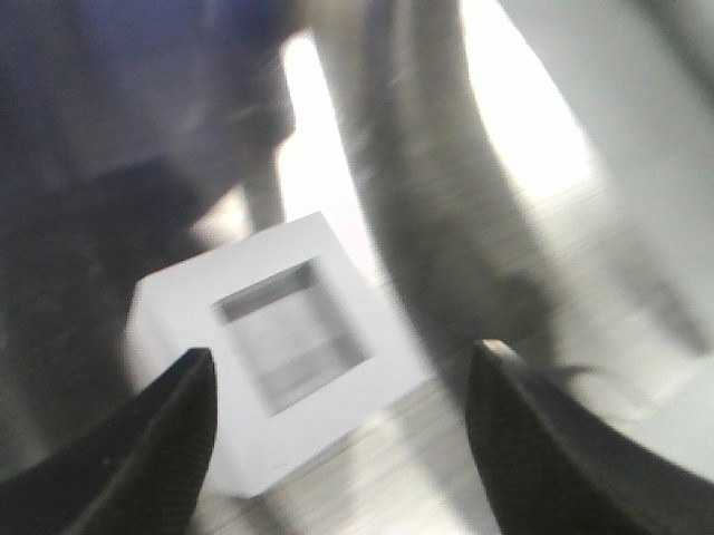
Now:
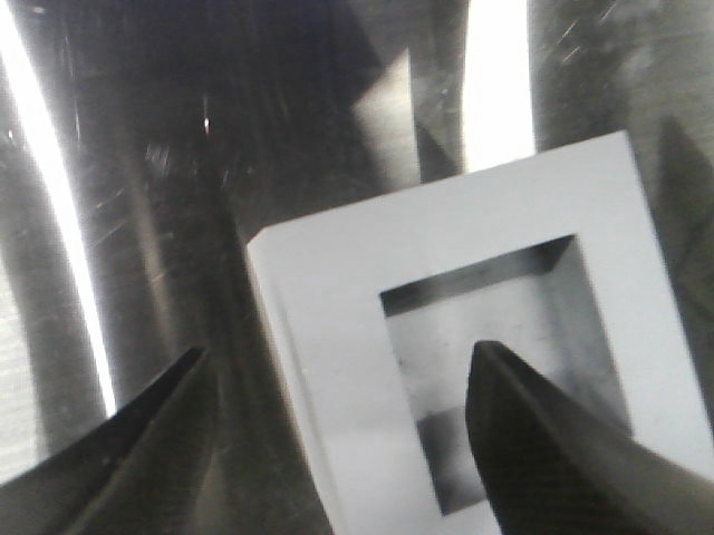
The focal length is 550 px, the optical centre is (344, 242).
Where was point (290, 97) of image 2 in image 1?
[143, 230]
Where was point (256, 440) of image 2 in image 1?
hidden
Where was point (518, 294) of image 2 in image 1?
[296, 303]
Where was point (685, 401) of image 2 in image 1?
[392, 336]
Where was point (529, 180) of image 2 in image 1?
[282, 236]
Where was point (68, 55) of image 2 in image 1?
out of view
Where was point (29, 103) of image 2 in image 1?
out of view
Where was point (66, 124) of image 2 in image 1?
out of view
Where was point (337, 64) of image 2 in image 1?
[172, 205]
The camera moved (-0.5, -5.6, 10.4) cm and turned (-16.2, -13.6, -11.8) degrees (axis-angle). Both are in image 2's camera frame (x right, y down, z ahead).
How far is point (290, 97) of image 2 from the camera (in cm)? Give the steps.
Same point in image 1: (143, 230)
Lens distortion: small
Without the rotation = (143, 230) rotated by (16.2, 13.6, 11.8) degrees = (297, 46)
Parallax in y = 46 − 97 = -51 px
Pixels from centre = 46 − 242 = -196 px
Depth = (focal length × move down − pixels from centre × move ahead) ÷ parallax = (550 × (-5.6) − (-196) × 10.4) ÷ (-51) = (-3080 − (-2038.4)) ÷ (-51) = -1041.6 ÷ (-51) = 20.4 cm
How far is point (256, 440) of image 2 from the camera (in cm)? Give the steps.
Same point in image 1: hidden, so can't triangulate
Depth by eye ≈ 19.1 cm
